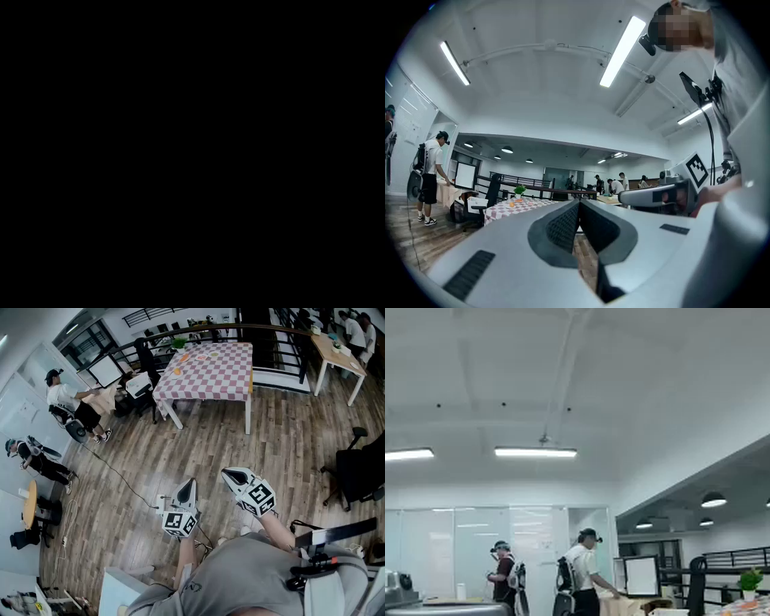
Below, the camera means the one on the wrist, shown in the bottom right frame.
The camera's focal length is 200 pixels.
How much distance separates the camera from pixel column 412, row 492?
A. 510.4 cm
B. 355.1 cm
B
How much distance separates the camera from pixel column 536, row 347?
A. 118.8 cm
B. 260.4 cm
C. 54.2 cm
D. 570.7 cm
B
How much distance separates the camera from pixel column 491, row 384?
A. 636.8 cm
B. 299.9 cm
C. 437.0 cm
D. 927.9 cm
B
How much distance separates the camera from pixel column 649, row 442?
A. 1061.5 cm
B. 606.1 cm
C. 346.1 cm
C
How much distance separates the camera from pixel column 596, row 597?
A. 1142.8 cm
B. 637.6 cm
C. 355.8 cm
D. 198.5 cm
D
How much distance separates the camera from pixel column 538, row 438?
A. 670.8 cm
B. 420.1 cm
B
